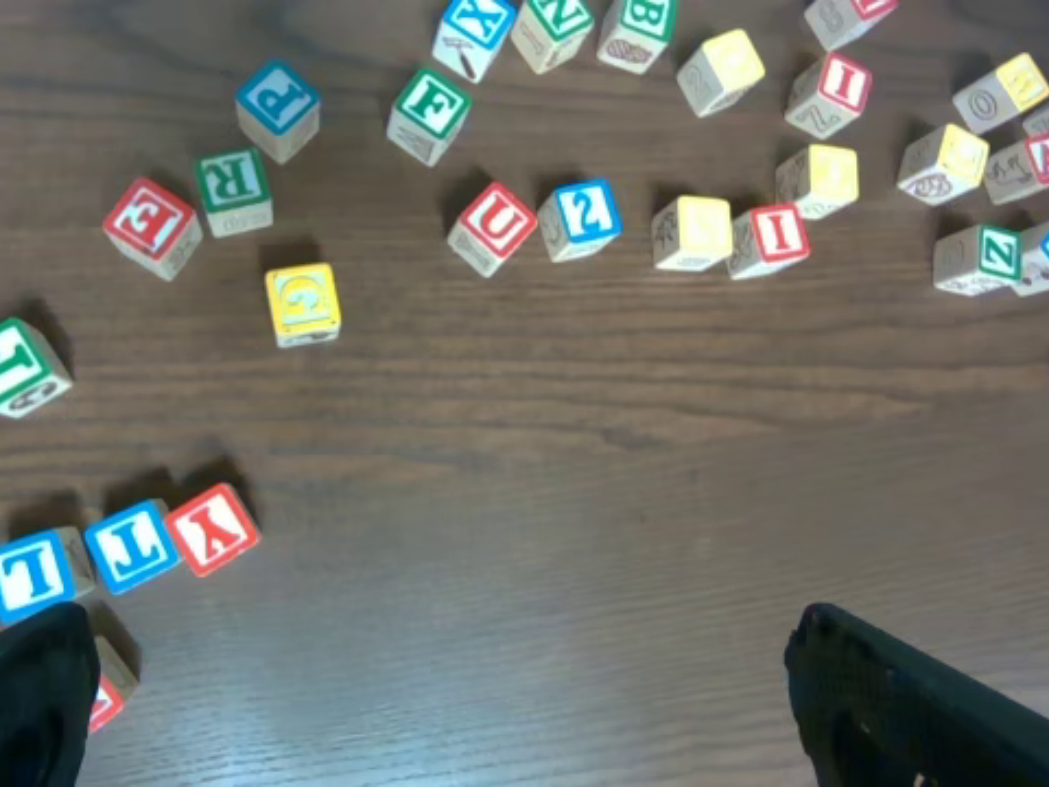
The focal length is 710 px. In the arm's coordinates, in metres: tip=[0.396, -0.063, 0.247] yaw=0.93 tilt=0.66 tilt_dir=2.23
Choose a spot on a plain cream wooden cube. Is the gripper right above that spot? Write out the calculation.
Plain cream wooden cube: at (689, 230)
Where the gripper would land: (326, 552)
Offset right in the picture ≈ 0.177 m
Offset up in the picture ≈ 0.164 m
Picture right, in the arm's axes = (cos(yaw), sin(yaw)) = (cos(0.93), sin(0.93)) = (0.598, 0.802)
Picture up, in the arm's axes = (-sin(yaw), cos(yaw)) = (-0.802, 0.598)
Move = offset right × picture right + offset up × picture up = 0.177 × (0.598, 0.802) + 0.164 × (-0.802, 0.598) = (-0.026, 0.240) m
Target = tip + move = (0.396, -0.063) + (-0.026, 0.240) = (0.370, 0.177) m
Distance to move = √((-0.026)² + 0.240²) = 0.241 m
Lined up (within 0.02 m)? 0.241 ≥ 0.02, so no
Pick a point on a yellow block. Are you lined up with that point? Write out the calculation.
Yellow block: at (728, 51)
Where the gripper would land: (326, 552)
Offset right in the picture ≈ 0.206 m
Offset up in the picture ≈ 0.269 m
Picture right, in the arm's axes = (cos(yaw), sin(yaw)) = (cos(0.93), sin(0.93)) = (0.598, 0.802)
Picture up, in the arm's axes = (-sin(yaw), cos(yaw)) = (-0.802, 0.598)
Move = offset right × picture right + offset up × picture up = 0.206 × (0.598, 0.802) + 0.269 × (-0.802, 0.598) = (-0.093, 0.326) m
Target = tip + move = (0.396, -0.063) + (-0.093, 0.326) = (0.303, 0.263) m
Distance to move = √((-0.093)² + 0.326²) = 0.339 m
Lined up (within 0.02 m)? 0.339 ≥ 0.02, so no
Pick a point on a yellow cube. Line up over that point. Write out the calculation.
Yellow cube: at (302, 291)
Where the gripper would land: (326, 552)
Offset right in the picture ≈ -0.016 m
Offset up in the picture ≈ 0.117 m
Picture right, in the arm's axes = (cos(yaw), sin(yaw)) = (cos(0.93), sin(0.93)) = (0.598, 0.802)
Picture up, in the arm's axes = (-sin(yaw), cos(yaw)) = (-0.802, 0.598)
Move = offset right × picture right + offset up × picture up = -0.016 × (0.598, 0.802) + 0.117 × (-0.802, 0.598) = (-0.103, 0.057) m
Target = tip + move = (0.396, -0.063) + (-0.103, 0.057) = (0.293, -0.006) m
Distance to move = √((-0.103)² + 0.057²) = 0.118 m
Lined up to begin with (within 0.02 m)? 0.118 ≥ 0.02, so no
